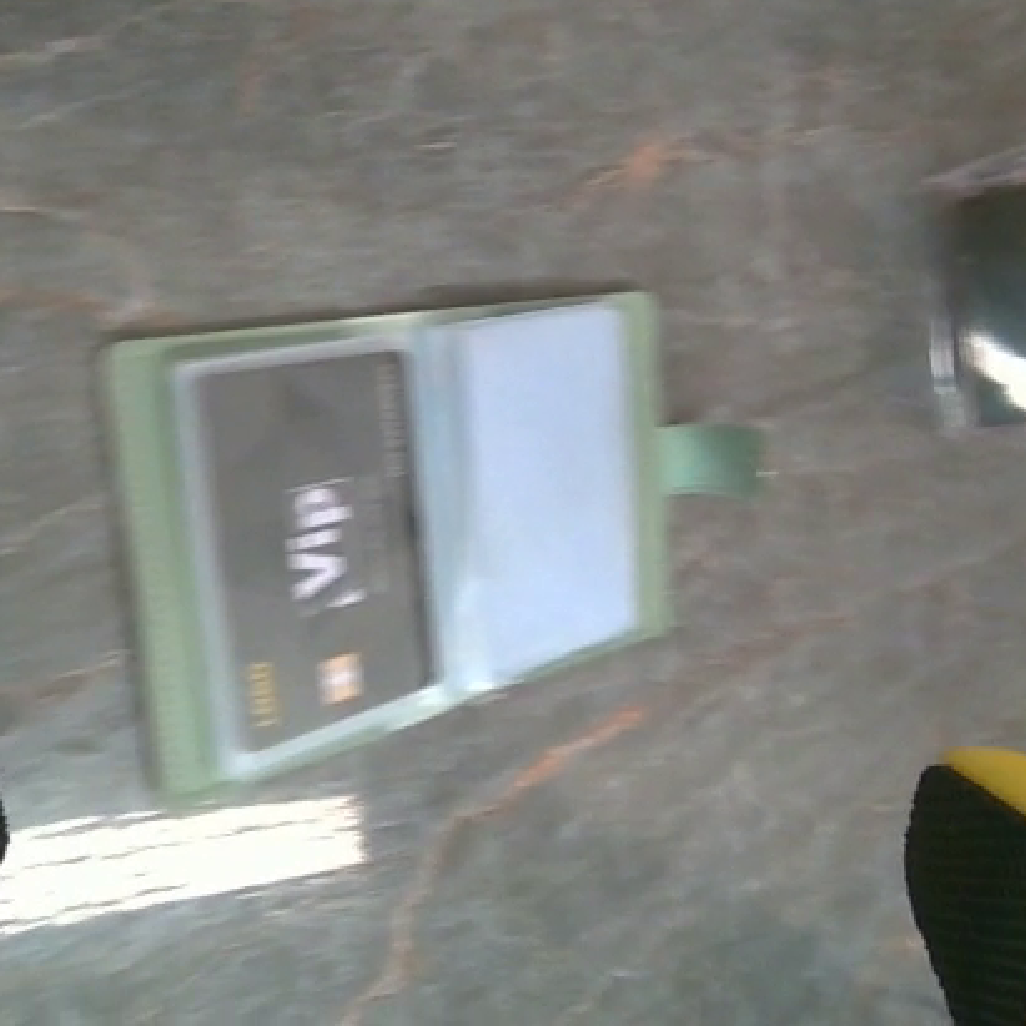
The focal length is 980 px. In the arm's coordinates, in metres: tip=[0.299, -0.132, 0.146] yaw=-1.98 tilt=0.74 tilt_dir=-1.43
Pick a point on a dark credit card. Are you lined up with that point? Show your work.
Dark credit card: at (308, 438)
Spot straight below the gripper: (56, 558)
Offset right in the image ≈ 0.055 m
Offset up in the image ≈ 0.021 m
Image right, in the arm's axes = (cos(yaw), sin(yaw)) = (cos(-1.98), sin(-1.98)) = (-0.398, -0.917)
Image up, in the arm's axes = (-sin(yaw), cos(yaw)) = (0.917, -0.398)
Move = offset right × image right + offset up × image up = 0.055 × (-0.398, -0.917) + 0.021 × (0.917, -0.398) = (-0.003, -0.059) m
Target = tip + move = (0.299, -0.132) + (-0.003, -0.059) = (0.296, -0.191) m
Distance to move = √((-0.003)² + (-0.059)²) = 0.059 m
Lined up (within 0.02 m)? 0.059 ≥ 0.02, so no
